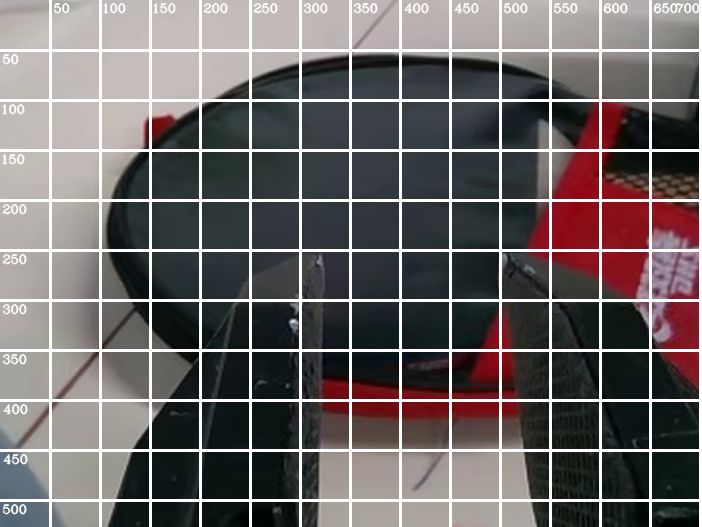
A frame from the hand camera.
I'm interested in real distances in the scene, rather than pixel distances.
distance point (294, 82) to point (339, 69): 0.02 metres
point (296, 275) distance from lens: 0.09 metres
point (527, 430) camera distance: 0.10 metres
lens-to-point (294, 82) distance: 0.33 metres
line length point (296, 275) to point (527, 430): 0.03 metres
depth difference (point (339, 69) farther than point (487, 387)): 0.13 metres
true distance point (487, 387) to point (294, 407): 0.15 metres
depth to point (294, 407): 0.07 metres
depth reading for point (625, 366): 0.07 metres
